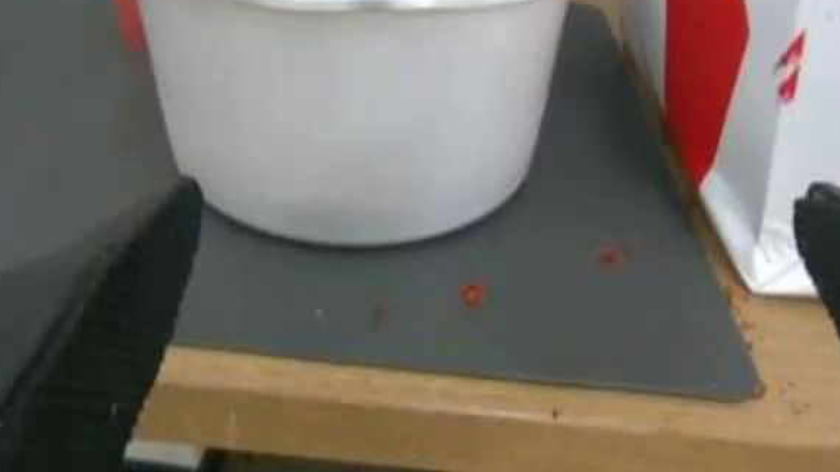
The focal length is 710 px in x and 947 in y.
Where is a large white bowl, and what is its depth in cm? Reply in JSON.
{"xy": [355, 22], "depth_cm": 25.7}
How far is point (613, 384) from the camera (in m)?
0.26
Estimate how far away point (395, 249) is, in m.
0.31
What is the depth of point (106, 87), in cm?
41.0
